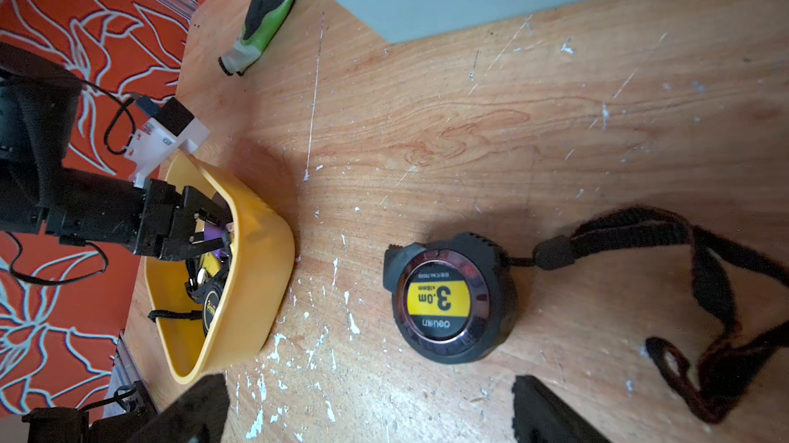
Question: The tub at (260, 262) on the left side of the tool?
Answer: Yes.

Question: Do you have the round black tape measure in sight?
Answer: Yes.

